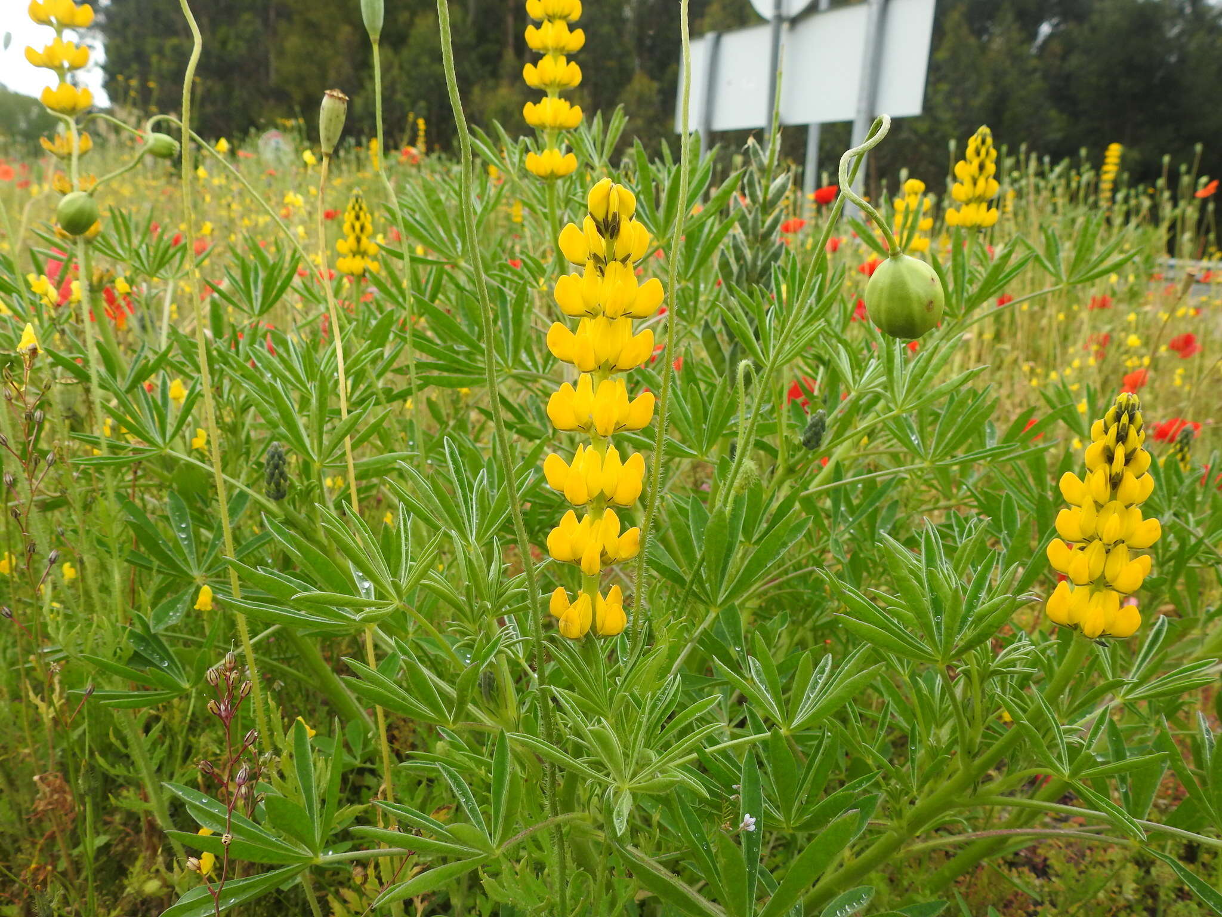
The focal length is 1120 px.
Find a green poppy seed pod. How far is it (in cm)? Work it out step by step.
Pixel: (904, 297)
Opposite edges: (894, 256), (914, 338)
Span in pixels = sqrt((914 - 894)**2 + (338 - 256)**2) = 84 px
Actual span ~ 1.9 cm
Depth = focal length * actual span / span in pixels = 1120 * 1.9 / 84 = 25.3 cm
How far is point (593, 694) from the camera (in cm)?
23.2
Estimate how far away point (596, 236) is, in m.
0.21
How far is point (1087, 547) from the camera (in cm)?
25.2
